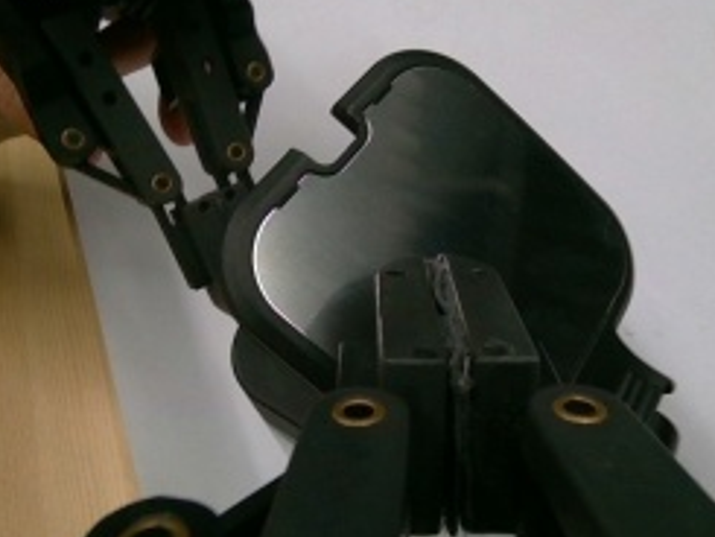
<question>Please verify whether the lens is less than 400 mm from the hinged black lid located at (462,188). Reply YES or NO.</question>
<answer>YES</answer>
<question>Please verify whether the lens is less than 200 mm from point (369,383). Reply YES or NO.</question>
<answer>YES</answer>
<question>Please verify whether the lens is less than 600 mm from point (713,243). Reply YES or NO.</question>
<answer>YES</answer>
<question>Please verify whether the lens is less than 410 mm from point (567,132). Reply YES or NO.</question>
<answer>YES</answer>
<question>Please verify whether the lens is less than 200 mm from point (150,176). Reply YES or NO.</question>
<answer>YES</answer>
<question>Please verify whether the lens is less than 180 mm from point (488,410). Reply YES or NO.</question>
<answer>YES</answer>
